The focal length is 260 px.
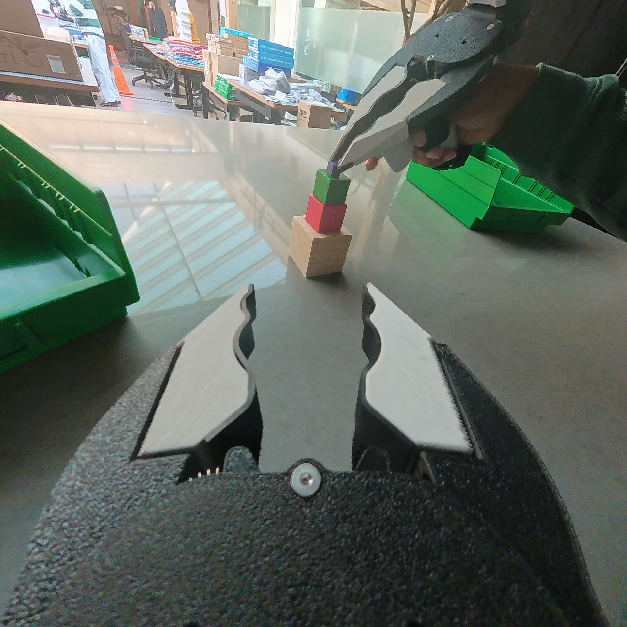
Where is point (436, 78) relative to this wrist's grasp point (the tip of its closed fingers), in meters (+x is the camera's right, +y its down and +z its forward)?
(0.105, -0.185, 0.071)

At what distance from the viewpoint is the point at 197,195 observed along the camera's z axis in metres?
0.407

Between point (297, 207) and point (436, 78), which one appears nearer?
point (436, 78)

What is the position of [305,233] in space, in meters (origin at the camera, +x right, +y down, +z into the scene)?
(-0.008, -0.085, 0.280)

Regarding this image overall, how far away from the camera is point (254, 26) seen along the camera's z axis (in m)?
4.657

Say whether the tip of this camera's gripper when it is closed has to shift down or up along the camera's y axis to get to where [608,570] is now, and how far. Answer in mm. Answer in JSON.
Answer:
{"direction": "down", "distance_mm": 164}

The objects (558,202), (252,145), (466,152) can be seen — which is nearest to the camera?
(466,152)

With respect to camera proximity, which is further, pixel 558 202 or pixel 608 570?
pixel 558 202

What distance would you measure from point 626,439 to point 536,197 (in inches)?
20.48

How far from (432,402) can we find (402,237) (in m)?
0.399

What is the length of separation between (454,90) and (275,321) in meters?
0.236

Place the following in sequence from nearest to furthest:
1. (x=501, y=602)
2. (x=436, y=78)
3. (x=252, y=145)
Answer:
(x=501, y=602) < (x=436, y=78) < (x=252, y=145)

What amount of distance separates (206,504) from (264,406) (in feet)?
0.476

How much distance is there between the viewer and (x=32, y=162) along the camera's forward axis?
0.205 m

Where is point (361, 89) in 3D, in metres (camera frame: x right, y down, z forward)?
(0.812, -3.831, 4.495)

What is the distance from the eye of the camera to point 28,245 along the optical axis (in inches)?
10.25

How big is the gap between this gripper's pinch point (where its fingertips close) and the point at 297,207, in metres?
0.328

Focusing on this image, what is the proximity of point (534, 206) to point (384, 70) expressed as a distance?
19.80 inches

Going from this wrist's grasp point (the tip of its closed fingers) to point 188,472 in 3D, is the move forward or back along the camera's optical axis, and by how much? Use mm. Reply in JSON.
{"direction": "back", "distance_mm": 95}

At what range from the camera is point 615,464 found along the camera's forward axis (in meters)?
0.202

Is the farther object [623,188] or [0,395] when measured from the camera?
[623,188]

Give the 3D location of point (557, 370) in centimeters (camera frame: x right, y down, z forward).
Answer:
(24.6, 5.7, 26.6)

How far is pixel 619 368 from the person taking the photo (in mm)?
283

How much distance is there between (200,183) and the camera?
1.443ft

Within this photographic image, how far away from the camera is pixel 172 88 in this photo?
491.5 centimetres

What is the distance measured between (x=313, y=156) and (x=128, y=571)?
2.492 feet

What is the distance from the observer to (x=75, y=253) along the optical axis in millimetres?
233
